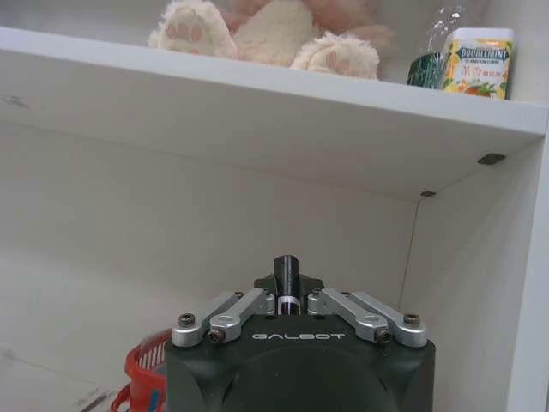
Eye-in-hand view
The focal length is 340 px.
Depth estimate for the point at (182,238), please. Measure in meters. About 0.459 m from the camera.
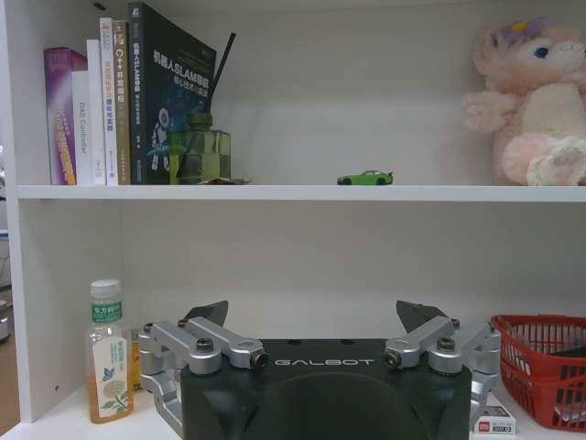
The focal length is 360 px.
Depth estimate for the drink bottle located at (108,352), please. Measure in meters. About 0.517 m from the camera.
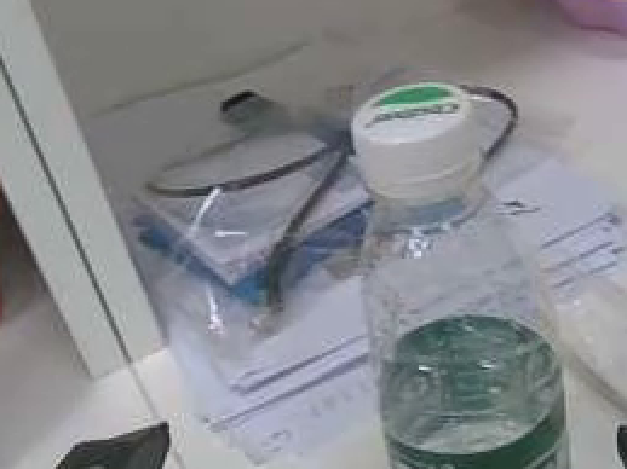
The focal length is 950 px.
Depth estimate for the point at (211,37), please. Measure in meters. About 0.669 m from the camera.
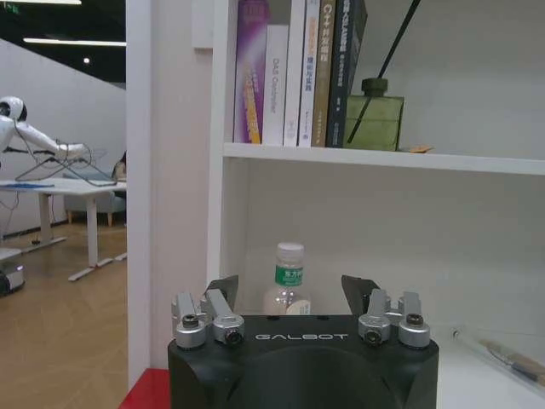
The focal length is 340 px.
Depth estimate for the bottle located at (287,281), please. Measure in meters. About 0.489 m from the camera.
